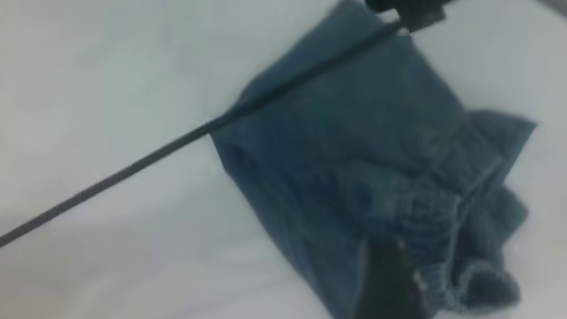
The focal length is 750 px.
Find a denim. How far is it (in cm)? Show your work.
Location: (371, 150)
Edges: (288, 260), (532, 127)
Apparent size = sqrt((532 - 288)**2 + (260 - 127)**2) = 278 px
Real size ~ 24.2 cm
Distance from the camera = focal length * real size / apparent size = 750 * 24.2 / 278 = 65.3 cm
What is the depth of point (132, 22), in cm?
77.6
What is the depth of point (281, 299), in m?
0.637
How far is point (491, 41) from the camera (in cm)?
75.3
